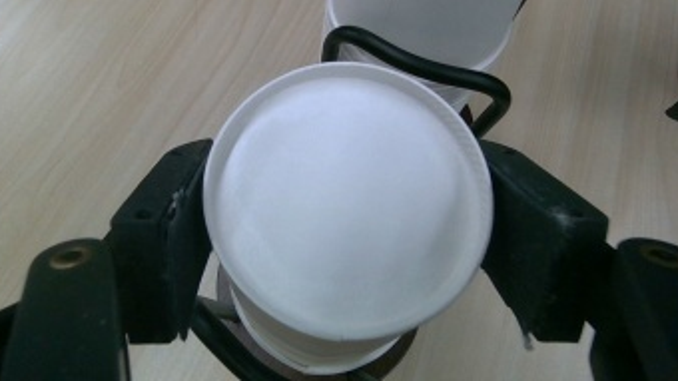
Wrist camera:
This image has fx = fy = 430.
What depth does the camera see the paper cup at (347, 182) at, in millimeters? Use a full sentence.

From the lens, the paper cup at (347, 182) is about 82 millimeters away.

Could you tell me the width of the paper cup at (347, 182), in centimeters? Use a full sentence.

Edge to edge, the paper cup at (347, 182) spans 5.3 centimeters.

